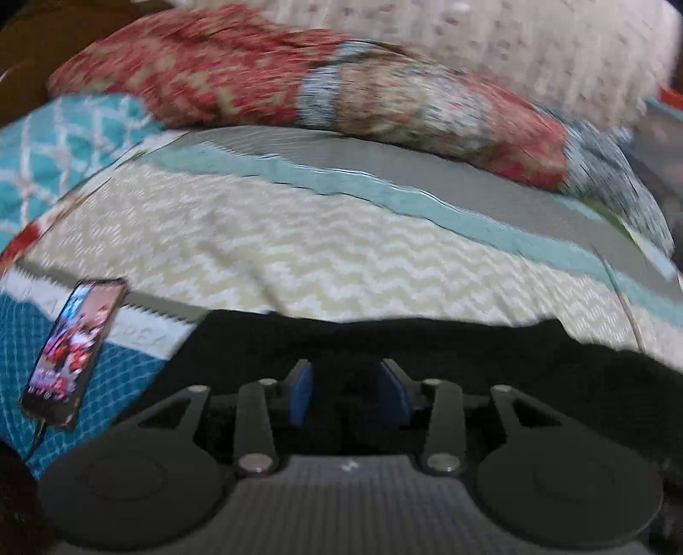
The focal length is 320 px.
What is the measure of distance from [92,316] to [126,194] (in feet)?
0.771

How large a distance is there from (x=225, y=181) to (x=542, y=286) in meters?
0.471

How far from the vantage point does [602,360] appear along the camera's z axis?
25.0 centimetres

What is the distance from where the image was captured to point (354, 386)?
0.200m

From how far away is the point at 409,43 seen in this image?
91.2 centimetres

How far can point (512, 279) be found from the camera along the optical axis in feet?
1.233

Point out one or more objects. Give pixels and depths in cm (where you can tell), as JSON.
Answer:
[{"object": "lit phone", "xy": [75, 348]}, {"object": "red patterned pillow", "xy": [265, 77], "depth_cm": 54.7}, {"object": "chevron-patterned bedspread", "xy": [299, 239], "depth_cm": 34.0}]

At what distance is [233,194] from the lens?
384 mm

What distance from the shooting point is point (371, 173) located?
0.499 meters

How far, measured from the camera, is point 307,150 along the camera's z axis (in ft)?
1.735

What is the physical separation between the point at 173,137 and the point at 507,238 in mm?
657

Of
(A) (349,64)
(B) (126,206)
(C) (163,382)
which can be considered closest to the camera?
(C) (163,382)

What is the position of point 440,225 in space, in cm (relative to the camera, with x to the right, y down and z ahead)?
(12.9, -9.5, 43.1)

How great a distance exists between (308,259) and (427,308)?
128 millimetres

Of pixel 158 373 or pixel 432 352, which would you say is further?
pixel 432 352

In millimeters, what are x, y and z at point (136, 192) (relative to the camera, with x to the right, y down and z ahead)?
(-309, -146, 369)

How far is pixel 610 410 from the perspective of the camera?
0.223 m

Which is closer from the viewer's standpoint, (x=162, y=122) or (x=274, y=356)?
(x=274, y=356)
